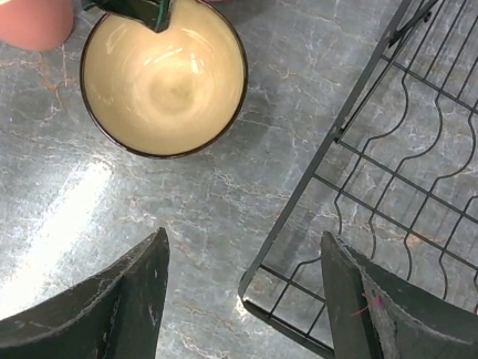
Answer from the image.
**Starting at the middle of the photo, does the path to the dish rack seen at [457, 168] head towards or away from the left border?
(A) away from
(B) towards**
A

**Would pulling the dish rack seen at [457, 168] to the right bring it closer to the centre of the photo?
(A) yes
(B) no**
B

